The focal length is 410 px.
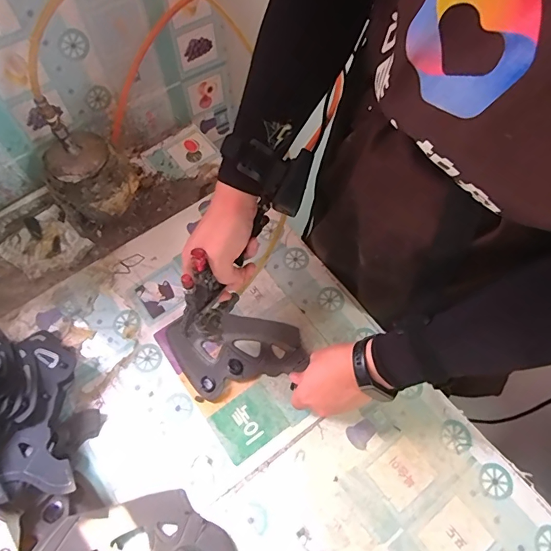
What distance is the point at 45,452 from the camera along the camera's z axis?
0.48 meters

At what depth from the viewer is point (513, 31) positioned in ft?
0.68

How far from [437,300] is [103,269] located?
0.49 meters

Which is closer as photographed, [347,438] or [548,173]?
[548,173]

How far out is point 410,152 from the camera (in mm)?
369

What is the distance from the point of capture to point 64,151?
57.1 centimetres

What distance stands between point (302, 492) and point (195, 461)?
0.14 m

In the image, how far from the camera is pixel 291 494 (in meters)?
0.49

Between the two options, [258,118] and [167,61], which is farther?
[167,61]

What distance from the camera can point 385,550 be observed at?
463 mm

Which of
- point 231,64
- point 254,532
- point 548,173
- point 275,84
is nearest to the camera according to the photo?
point 548,173

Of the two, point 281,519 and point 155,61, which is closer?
point 281,519

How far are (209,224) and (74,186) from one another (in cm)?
25.8

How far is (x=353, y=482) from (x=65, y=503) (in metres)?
0.35

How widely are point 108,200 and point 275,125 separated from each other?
31.1 cm

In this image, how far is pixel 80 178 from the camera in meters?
0.56

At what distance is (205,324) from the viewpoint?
0.48 meters

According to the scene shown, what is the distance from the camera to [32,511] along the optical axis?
1.560 ft

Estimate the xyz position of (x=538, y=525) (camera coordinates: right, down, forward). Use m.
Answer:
(0.310, 0.295, 0.467)

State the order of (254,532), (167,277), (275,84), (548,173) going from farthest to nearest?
(167,277)
(254,532)
(275,84)
(548,173)

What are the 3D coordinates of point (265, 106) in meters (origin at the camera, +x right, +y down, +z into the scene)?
(-0.009, -0.168, 0.409)

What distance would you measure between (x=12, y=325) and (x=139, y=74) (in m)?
0.43

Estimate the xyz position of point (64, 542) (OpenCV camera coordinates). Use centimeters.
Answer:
(-24.4, 30.8, 46.4)
